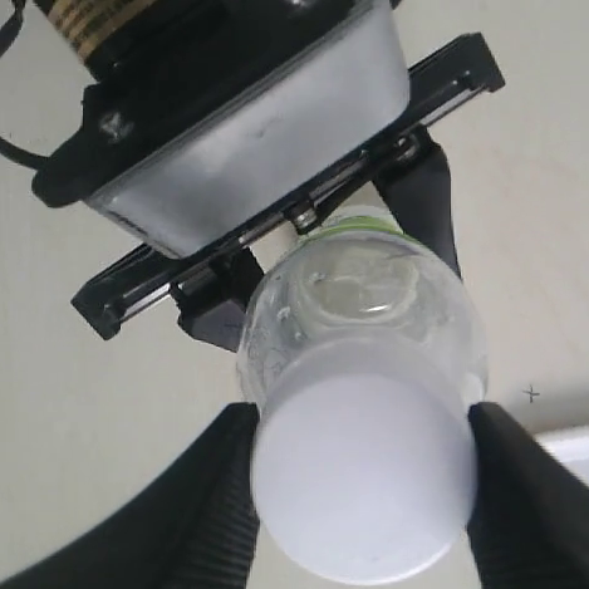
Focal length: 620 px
Compute the up-down displacement of the bottle at (363, 358) from the gripper's pointing axis in the gripper frame.
Up by 0.023 metres
Estimate the camera's range to the bottle at (363, 358).
0.108 metres
